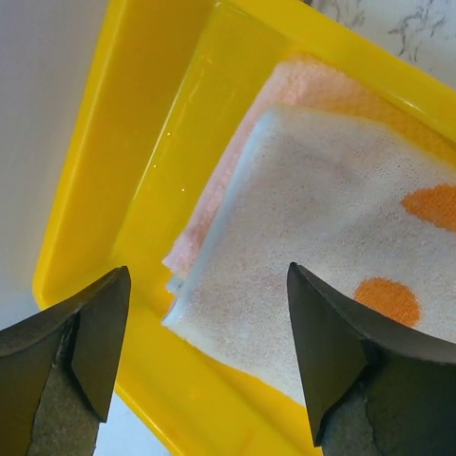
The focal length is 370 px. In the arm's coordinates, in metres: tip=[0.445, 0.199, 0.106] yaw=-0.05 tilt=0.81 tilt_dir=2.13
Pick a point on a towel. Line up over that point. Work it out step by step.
Towel: pixel (330, 194)
Where the gripper would land: (235, 259)
Error right in the picture ≈ 0.039 m
Error up in the picture ≈ 0.031 m
Picture right, in the arm's axes = (cos(yaw), sin(yaw)) = (cos(-0.05), sin(-0.05)) = (0.999, -0.050)
Picture up, in the arm's axes = (-sin(yaw), cos(yaw)) = (0.050, 0.999)
Move = error right × picture right + error up × picture up = 0.039 × (0.999, -0.050) + 0.031 × (0.050, 0.999) = (0.041, 0.029) m
Goal = tip + move = (0.445, 0.199) + (0.041, 0.029) = (0.486, 0.228) m
Distance to move = √(0.041² + 0.029²) = 0.050 m
Lined up before the move (within 0.02 m)? 0.050 ≥ 0.02, so no
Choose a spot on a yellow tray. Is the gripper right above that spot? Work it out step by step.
Yellow tray: pixel (181, 66)
Where the gripper would land: (235, 259)
Error right in the picture ≈ -0.059 m
Error up in the picture ≈ 0.094 m
Picture right, in the arm's axes = (cos(yaw), sin(yaw)) = (cos(-0.05), sin(-0.05)) = (0.999, -0.050)
Picture up, in the arm's axes = (-sin(yaw), cos(yaw)) = (0.050, 0.999)
Move = error right × picture right + error up × picture up = -0.059 × (0.999, -0.050) + 0.094 × (0.050, 0.999) = (-0.054, 0.097) m
Goal = tip + move = (0.445, 0.199) + (-0.054, 0.097) = (0.391, 0.296) m
Distance to move = √((-0.054)² + 0.097²) = 0.111 m
Lined up (within 0.02 m)? 0.111 ≥ 0.02, so no
